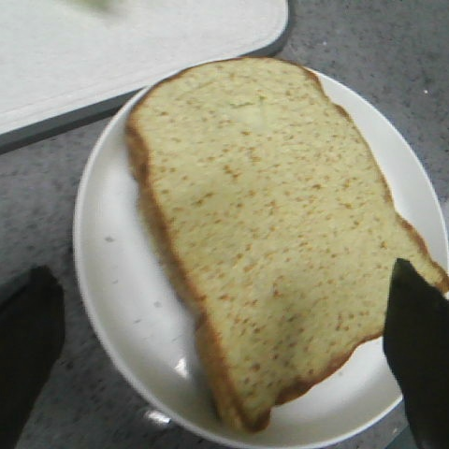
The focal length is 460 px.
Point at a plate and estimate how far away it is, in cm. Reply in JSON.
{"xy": [142, 325], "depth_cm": 19.3}
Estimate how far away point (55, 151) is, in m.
0.212
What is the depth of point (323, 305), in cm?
18.6
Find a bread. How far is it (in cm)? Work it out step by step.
Pixel: (280, 233)
Edge pixels: (170, 78), (344, 362)
Span in the image = sqrt((344 - 170)^2 + (362 - 78)^2) = 333 px
True span: about 13.7 cm
Depth = focal length * true span / span in the image = 460 * 13.7 / 333 = 18.9 cm
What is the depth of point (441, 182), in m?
0.281
